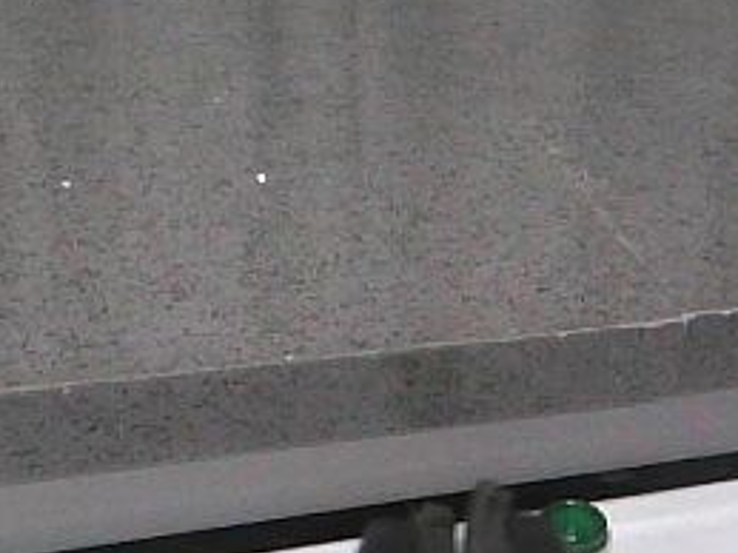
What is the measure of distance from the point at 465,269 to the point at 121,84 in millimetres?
248

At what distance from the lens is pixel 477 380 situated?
0.547 metres

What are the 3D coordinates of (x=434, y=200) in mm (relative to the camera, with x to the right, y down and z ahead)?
(30, -35, 642)

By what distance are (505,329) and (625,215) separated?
123 mm

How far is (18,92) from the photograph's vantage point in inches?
28.55

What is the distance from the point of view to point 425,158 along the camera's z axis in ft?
2.245

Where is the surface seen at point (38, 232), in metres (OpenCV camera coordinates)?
(-0.138, -0.019, 0.599)

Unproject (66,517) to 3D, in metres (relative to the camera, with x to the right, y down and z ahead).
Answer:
(-0.115, 0.092, 0.545)

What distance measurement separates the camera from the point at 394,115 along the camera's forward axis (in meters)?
0.728

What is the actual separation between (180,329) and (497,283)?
5.22 inches

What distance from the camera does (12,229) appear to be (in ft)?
1.960

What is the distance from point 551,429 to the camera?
1.928 feet

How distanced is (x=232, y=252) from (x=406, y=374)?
10.1 centimetres

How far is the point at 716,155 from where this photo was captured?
70.3 centimetres

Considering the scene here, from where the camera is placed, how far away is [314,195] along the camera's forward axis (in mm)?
641

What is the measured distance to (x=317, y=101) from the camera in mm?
737

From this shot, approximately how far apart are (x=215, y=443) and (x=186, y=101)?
9.90 inches

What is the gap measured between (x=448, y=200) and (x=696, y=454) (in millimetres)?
161
